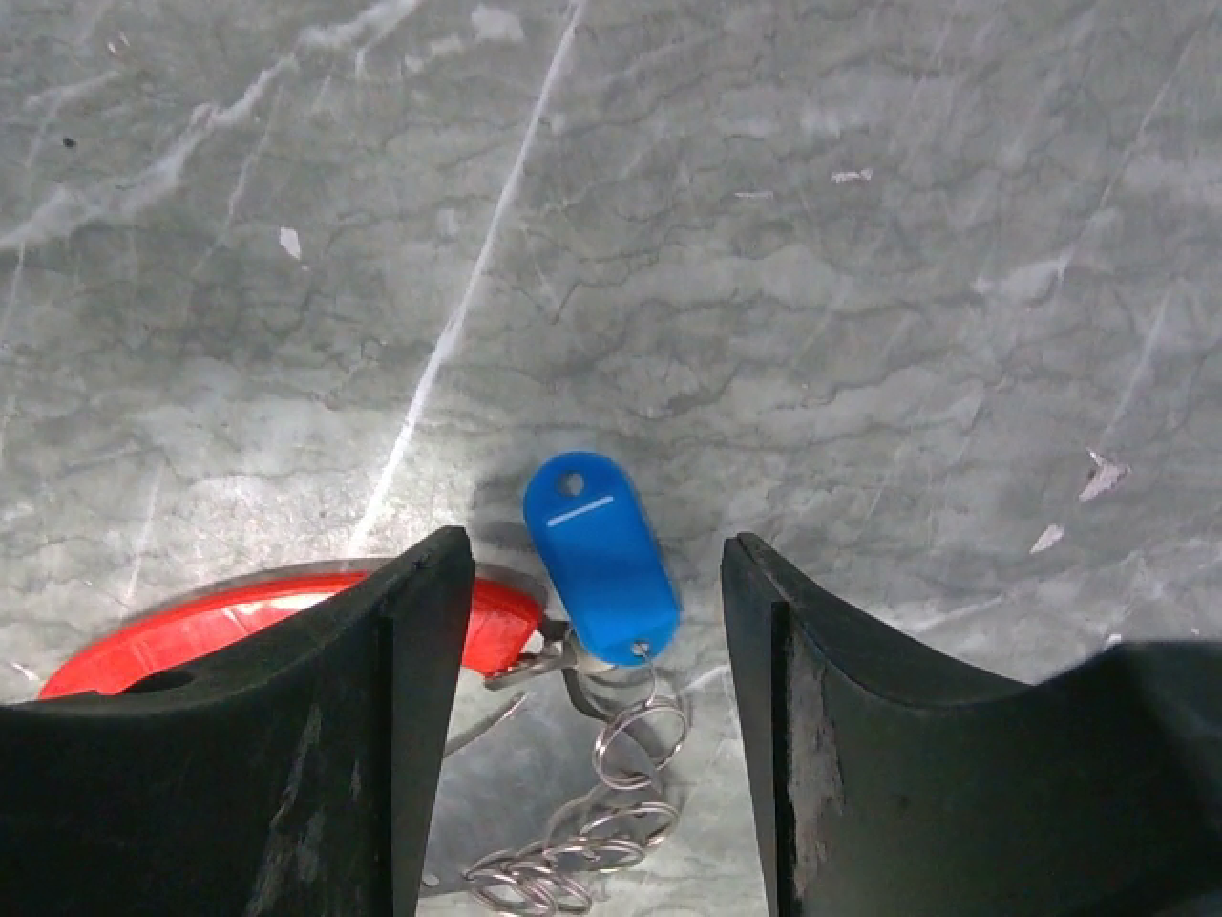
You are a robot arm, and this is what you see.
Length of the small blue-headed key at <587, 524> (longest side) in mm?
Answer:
46 millimeters
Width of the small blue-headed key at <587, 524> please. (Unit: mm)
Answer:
22 millimeters
